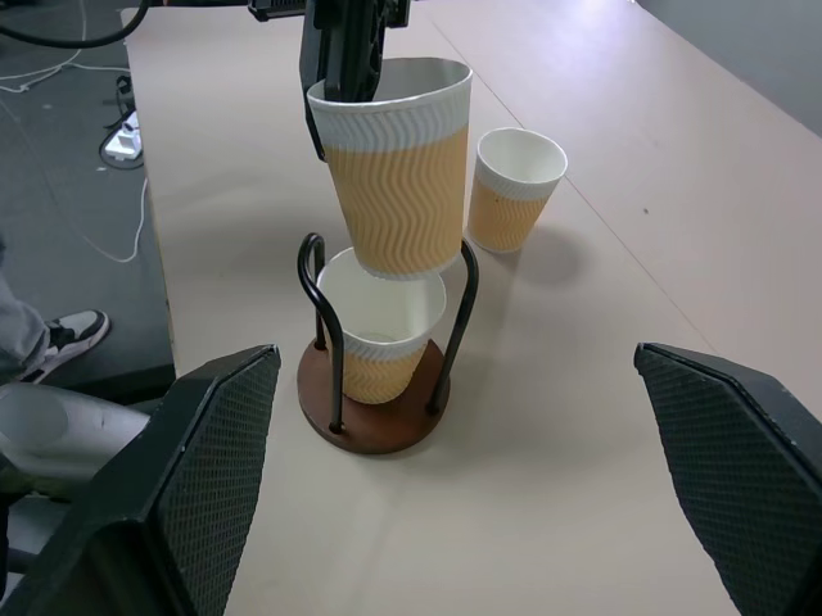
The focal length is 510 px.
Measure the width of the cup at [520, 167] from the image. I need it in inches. 2.3 in.
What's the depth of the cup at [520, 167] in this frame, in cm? 42.0 cm.
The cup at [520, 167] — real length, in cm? 9.8 cm.
